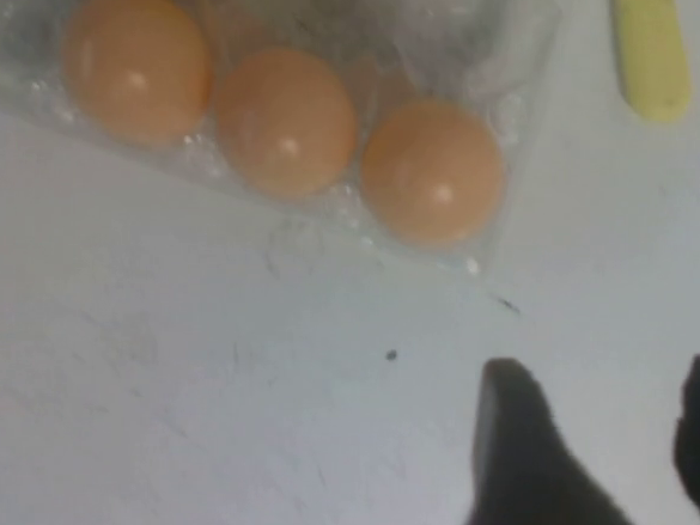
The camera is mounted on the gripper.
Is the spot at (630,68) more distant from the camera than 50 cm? no
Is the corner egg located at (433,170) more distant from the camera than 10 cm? yes
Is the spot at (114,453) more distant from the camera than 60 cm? no
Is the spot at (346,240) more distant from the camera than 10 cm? yes
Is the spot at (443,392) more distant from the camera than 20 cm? yes
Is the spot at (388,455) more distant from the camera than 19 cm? yes
